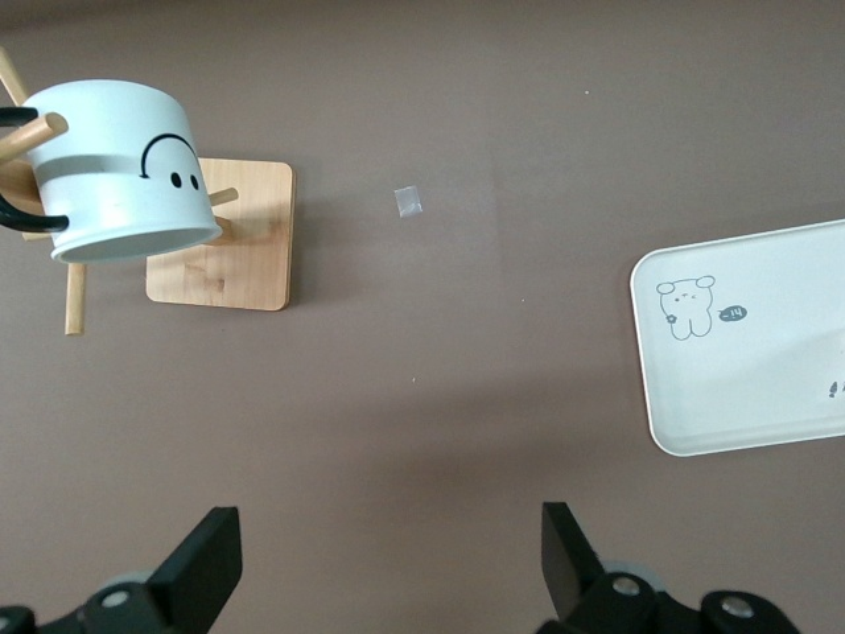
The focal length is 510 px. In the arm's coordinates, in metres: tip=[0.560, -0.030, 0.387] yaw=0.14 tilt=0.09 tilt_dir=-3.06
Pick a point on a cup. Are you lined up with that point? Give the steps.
Cup: pixel (122, 188)
Where the gripper would land: (449, 349)
Offset right in the picture ≈ -0.163 m
Offset up in the picture ≈ 0.129 m
Picture right, in the arm's axes = (cos(yaw), sin(yaw)) = (cos(0.14), sin(0.14)) = (0.990, 0.140)
Picture up, in the arm's axes = (-sin(yaw), cos(yaw)) = (-0.140, 0.990)
Move = offset right × picture right + offset up × picture up = -0.163 × (0.990, 0.140) + 0.129 × (-0.140, 0.990) = (-0.179, 0.105) m
Target = tip + move = (0.560, -0.030) + (-0.179, 0.105) = (0.381, 0.075) m
Length of the move = √((-0.179)² + 0.105²) = 0.208 m
Lined up (within 0.02 m)? 0.208 ≥ 0.02, so no
